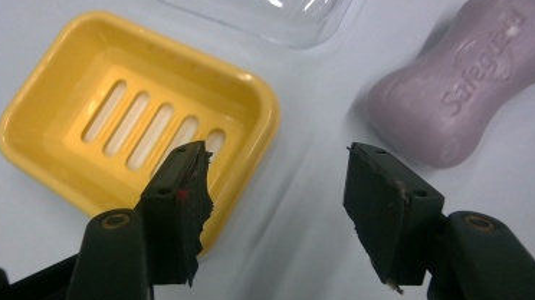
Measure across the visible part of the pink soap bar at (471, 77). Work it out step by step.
Physical size ≈ 4.0 cm
Edges: (438, 40), (500, 108)
Apparent size = √((500 − 438)² + (108 − 40)²) = 92 px
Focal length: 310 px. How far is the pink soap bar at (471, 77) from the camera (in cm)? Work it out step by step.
Depth = focal length × physical size / apparent size = 310 × 4.0 / 92 = 13.5 cm
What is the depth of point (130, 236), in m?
0.065
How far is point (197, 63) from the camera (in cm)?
14.9
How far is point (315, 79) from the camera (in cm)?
17.4
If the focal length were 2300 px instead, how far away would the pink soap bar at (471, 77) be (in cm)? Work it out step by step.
Depth = focal length × physical size / apparent size = 2300 × 4.0 / 92 = 100.0 cm
